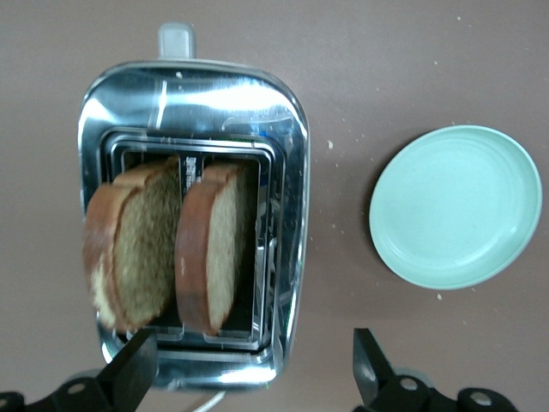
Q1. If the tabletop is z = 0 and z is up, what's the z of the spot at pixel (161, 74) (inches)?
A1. 7.0 inches

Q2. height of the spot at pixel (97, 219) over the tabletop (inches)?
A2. 8.7 inches

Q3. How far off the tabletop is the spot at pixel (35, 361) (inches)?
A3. 0.0 inches

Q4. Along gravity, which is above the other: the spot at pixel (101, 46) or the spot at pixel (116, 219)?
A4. the spot at pixel (116, 219)

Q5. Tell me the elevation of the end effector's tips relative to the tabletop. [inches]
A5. 9.9 inches

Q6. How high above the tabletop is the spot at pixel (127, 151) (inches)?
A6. 7.0 inches

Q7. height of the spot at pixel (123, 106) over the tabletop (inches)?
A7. 7.2 inches

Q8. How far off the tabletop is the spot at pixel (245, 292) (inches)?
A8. 6.7 inches

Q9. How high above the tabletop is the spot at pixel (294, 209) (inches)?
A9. 7.1 inches

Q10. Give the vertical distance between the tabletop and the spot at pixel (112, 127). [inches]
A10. 7.2 inches

